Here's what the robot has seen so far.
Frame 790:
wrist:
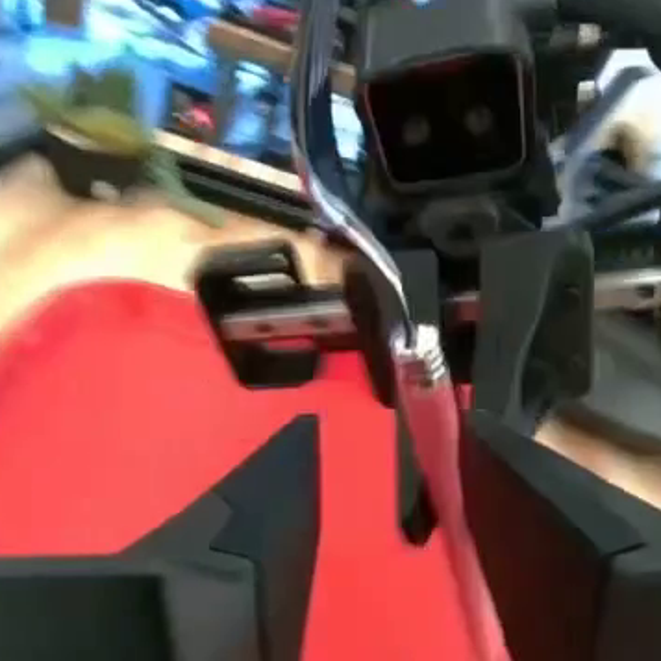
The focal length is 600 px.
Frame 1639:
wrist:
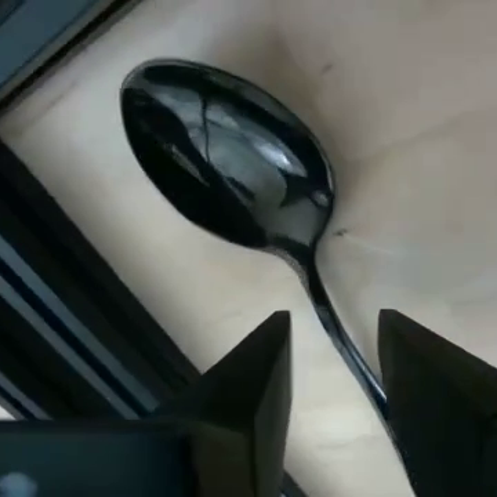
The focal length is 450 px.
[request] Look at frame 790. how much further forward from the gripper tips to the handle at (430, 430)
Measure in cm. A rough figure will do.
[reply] 1 centimetre forward.
